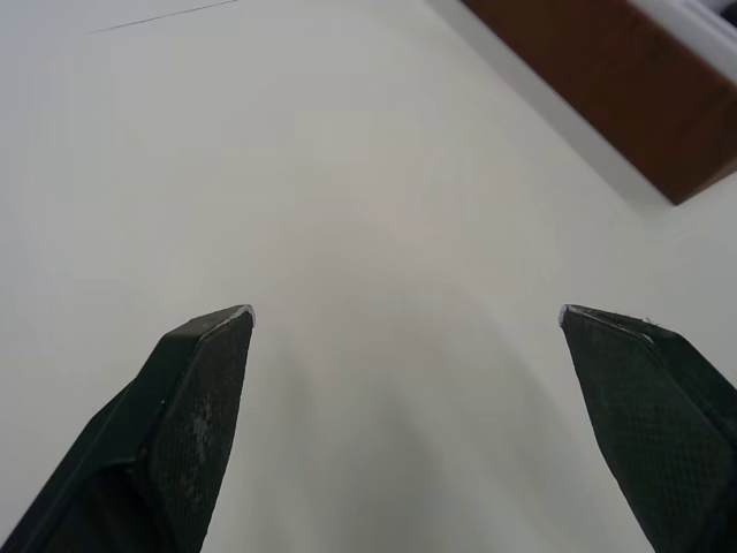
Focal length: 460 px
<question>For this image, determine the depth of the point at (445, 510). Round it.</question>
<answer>5in</answer>
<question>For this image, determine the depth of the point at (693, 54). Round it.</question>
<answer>7in</answer>
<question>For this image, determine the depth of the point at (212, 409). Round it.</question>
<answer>3in</answer>
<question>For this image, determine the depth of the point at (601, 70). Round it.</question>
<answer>8in</answer>
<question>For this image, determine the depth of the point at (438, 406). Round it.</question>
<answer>6in</answer>
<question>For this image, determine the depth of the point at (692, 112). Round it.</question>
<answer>7in</answer>
